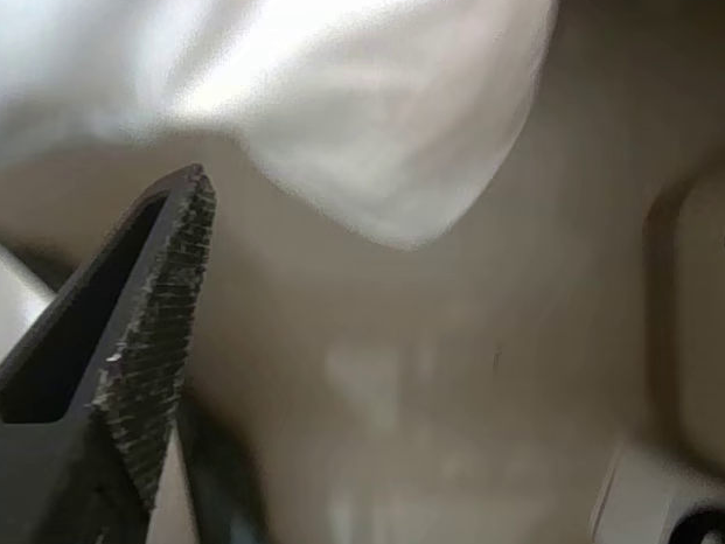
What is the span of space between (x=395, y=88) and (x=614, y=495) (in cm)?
54.3

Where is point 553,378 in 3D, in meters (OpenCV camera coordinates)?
(0.175, 0.098, 0.690)

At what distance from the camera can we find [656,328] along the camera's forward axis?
728 millimetres

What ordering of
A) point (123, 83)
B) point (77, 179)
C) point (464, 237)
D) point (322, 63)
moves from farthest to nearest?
point (77, 179) → point (464, 237) → point (123, 83) → point (322, 63)

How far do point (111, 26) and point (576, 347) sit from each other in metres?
0.537

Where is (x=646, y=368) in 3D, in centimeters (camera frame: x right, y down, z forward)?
(27.5, 9.3, 72.1)

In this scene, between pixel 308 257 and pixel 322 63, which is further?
pixel 308 257

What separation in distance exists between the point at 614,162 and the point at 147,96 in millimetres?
541

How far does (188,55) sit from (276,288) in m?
0.434

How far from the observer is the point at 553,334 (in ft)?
2.250

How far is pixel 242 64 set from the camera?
0.264m

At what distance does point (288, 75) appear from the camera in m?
0.261

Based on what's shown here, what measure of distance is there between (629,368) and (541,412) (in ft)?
0.333

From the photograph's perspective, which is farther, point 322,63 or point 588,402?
point 588,402

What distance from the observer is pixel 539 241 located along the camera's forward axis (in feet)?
2.275

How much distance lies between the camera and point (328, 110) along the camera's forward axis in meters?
0.275

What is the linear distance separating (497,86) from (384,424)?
0.483m

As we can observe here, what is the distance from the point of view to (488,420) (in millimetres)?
697

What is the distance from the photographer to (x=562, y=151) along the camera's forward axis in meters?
0.713

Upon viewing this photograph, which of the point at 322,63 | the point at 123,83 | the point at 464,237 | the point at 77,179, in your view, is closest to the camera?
the point at 322,63

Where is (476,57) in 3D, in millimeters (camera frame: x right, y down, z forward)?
(38, -71, 247)

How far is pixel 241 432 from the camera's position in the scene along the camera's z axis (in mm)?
720
